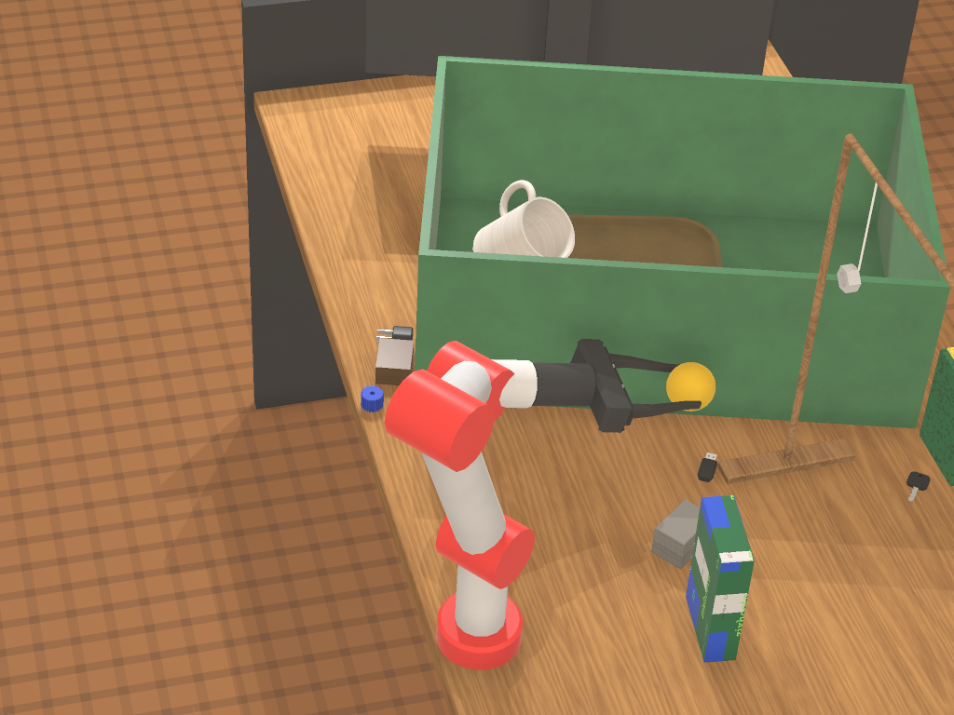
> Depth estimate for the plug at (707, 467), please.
253cm
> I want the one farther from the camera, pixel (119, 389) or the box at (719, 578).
pixel (119, 389)
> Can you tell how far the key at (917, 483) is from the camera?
254cm
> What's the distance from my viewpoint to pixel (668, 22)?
288cm
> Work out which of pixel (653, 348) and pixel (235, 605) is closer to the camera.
pixel (653, 348)
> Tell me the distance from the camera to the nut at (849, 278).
227cm
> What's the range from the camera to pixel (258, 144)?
313cm
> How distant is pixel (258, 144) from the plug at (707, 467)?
94cm
